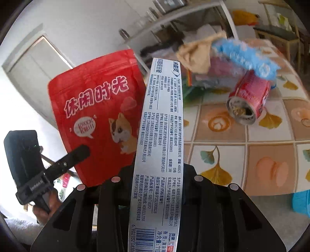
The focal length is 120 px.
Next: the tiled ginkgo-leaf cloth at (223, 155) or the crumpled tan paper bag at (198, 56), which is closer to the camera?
The tiled ginkgo-leaf cloth.
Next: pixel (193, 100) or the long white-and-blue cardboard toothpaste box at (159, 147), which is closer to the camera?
The long white-and-blue cardboard toothpaste box at (159, 147).
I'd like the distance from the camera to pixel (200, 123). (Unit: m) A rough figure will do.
Approximately 0.23 meters.
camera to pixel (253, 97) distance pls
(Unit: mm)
Approximately 134 millimeters.
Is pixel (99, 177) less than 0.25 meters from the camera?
Yes.
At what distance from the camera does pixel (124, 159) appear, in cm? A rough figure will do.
Approximately 15 centimeters.
